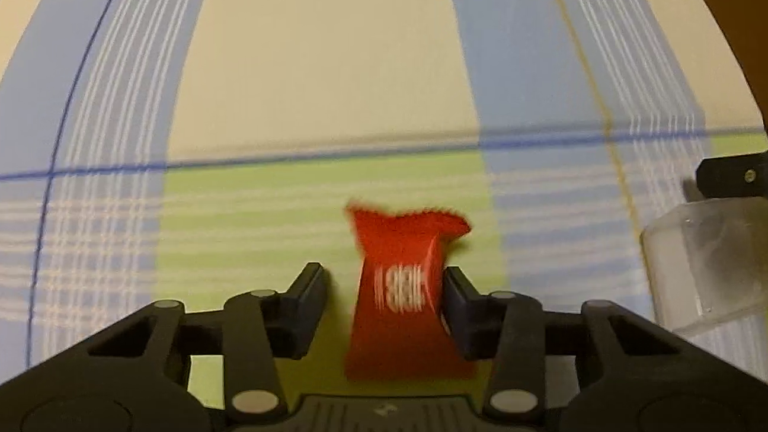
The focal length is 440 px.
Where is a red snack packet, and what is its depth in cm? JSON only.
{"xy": [398, 334], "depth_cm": 13.7}
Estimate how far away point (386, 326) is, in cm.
13.7
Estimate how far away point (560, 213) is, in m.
0.184
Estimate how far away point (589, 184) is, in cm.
19.0
